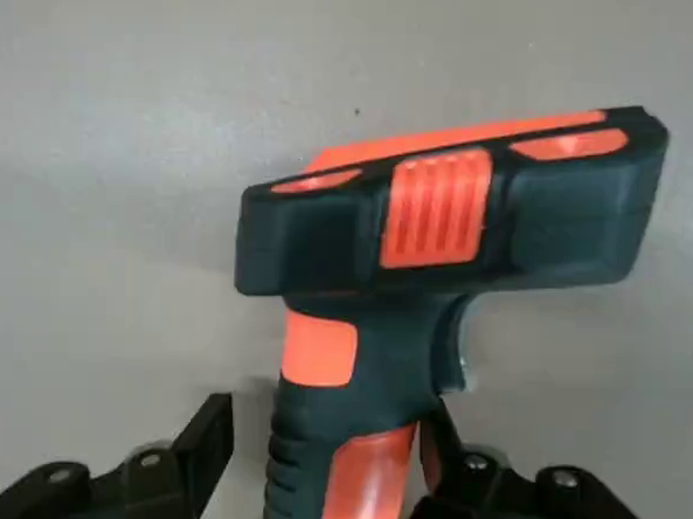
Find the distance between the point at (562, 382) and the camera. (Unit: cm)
16.5 cm.
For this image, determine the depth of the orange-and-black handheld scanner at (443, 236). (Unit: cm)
9.2 cm.
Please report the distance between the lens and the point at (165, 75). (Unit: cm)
16.2 cm.
